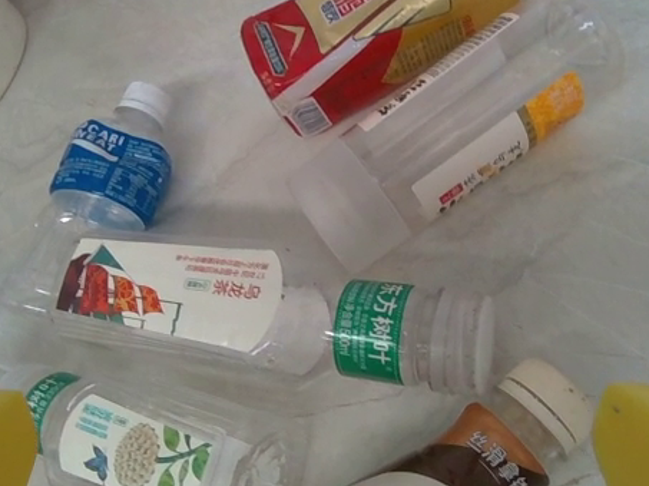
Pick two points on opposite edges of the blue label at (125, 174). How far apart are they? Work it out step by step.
Actual size ≈ 6.1 cm
Edges: (65, 153), (165, 189)
Size in the image = √((165 − 65)² + (189 − 153)²) = 106 px
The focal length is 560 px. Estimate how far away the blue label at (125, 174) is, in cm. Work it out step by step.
Distance = focal length × actual size ÷ size in the image = 560 × 6.1 ÷ 106 = 32.2 cm
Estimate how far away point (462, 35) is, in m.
0.293
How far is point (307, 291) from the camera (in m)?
0.227
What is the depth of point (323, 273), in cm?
29.1
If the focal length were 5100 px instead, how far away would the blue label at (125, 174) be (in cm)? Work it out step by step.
Distance = focal length × actual size ÷ size in the image = 5100 × 6.1 ÷ 106 = 293.5 cm
